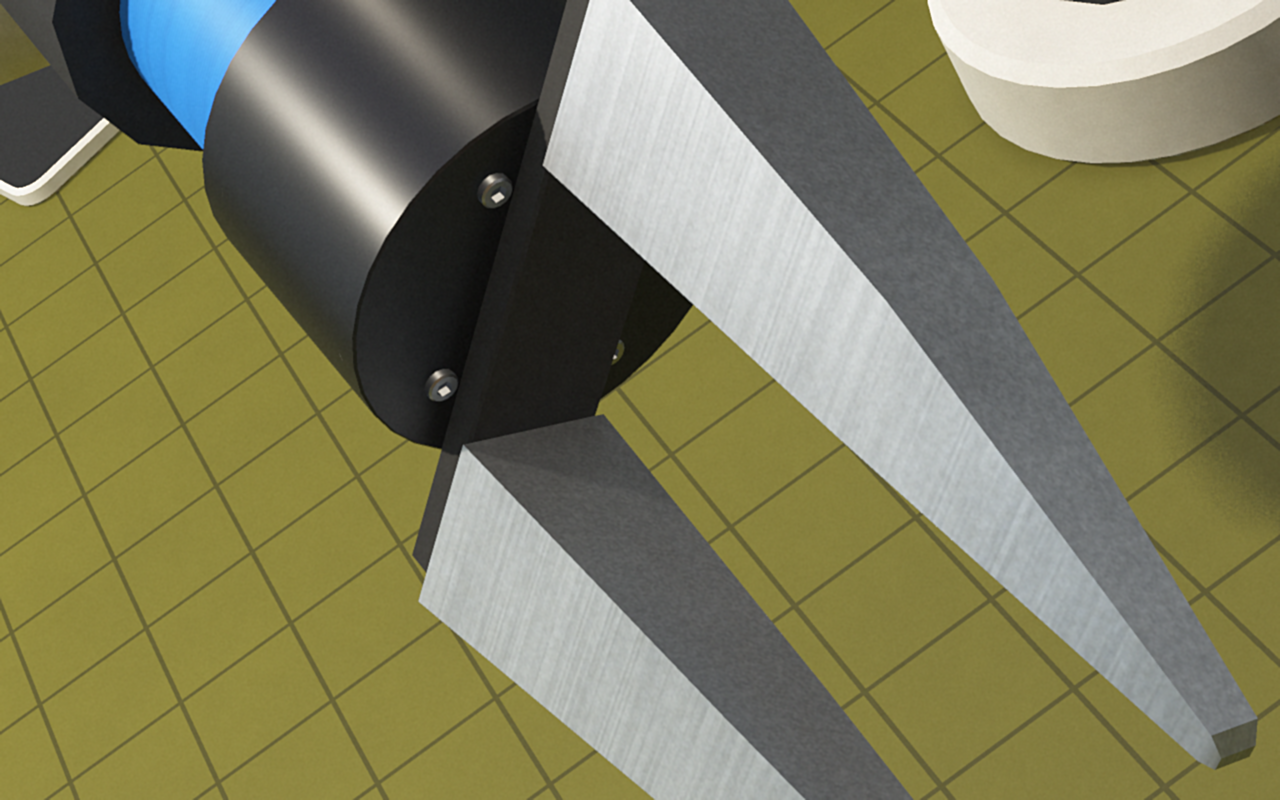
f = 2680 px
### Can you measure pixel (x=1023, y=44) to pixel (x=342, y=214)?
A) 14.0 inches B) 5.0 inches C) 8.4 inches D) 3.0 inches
A)

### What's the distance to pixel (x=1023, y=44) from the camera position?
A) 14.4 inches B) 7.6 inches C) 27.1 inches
C)

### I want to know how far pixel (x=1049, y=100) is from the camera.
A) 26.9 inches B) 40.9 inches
A)

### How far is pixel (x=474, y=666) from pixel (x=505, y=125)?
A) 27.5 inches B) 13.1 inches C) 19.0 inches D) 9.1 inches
B)

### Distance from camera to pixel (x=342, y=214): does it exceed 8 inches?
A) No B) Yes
B)

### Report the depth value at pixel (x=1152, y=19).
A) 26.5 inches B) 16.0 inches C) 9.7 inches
A)

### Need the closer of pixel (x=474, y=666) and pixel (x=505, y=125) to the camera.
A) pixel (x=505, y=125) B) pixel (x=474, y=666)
A)

